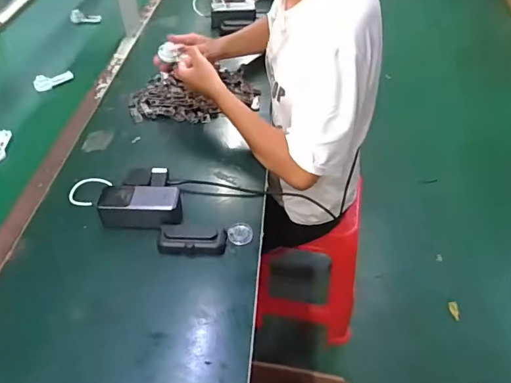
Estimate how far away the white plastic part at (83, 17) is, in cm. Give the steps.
Edge pixels: (69, 14), (100, 22)
Actual span ≈ 9.6 cm
Apparent span = √((100 − 69)² + (22 − 14)²) = 32 px
Focal length ≈ 420 px
Distance = focal length × actual span / apparent span = 420 × 9.6 / 32 = 126.0 cm
